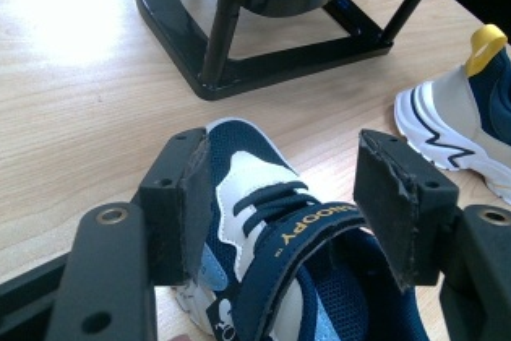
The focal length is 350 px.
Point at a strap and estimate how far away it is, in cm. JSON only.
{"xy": [326, 220], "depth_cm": 14.3}
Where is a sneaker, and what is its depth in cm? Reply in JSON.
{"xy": [492, 120], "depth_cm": 30.0}
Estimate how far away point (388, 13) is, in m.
0.49
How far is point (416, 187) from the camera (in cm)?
7.9
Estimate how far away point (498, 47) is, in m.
0.29
